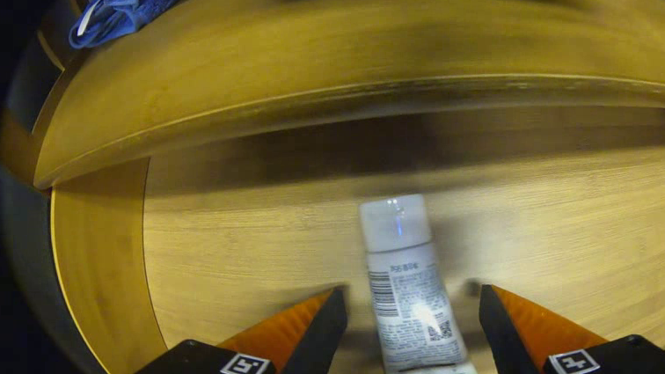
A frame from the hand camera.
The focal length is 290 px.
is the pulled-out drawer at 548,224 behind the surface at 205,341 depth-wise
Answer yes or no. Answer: no
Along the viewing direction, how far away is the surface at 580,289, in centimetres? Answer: 11.9 cm
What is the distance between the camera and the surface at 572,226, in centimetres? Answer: 12.7 cm
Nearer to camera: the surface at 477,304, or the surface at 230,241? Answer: the surface at 477,304
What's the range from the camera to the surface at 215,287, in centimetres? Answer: 18.9 cm
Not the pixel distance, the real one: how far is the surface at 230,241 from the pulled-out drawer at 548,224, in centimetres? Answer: 20.5 cm
